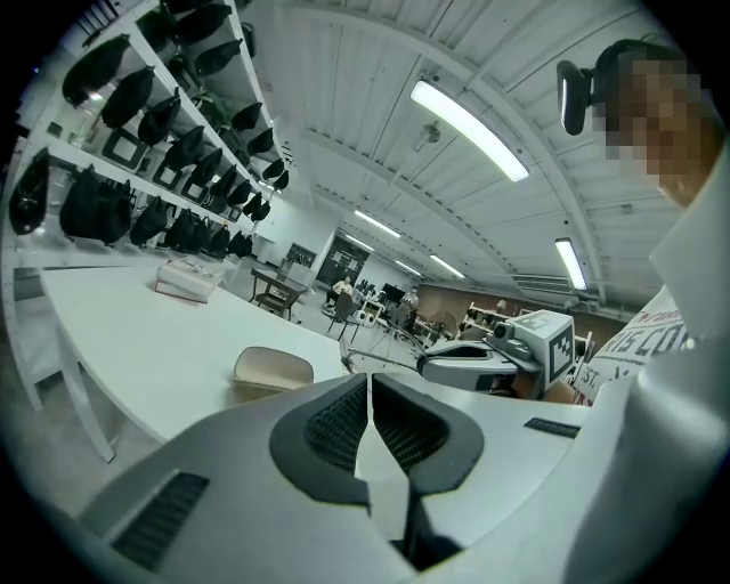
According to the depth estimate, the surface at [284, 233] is 4.14 m from the camera.
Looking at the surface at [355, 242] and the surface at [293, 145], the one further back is the surface at [355, 242].
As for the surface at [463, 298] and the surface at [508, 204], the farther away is the surface at [463, 298].
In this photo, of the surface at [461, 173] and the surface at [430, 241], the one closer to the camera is the surface at [461, 173].
